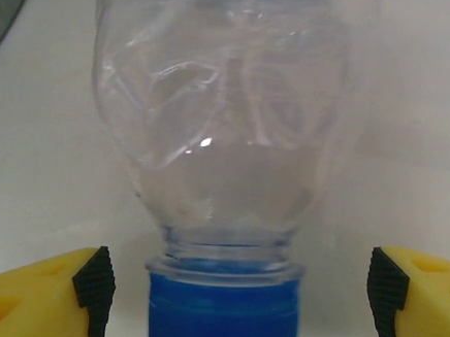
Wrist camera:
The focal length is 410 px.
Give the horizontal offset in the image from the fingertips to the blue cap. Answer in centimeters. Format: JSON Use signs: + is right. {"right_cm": -0.6}
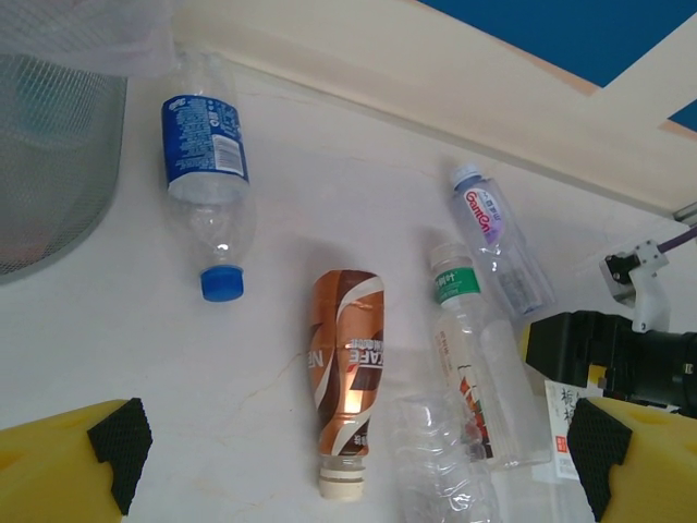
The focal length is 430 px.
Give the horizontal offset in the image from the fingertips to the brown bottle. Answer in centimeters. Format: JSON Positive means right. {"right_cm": -0.6}
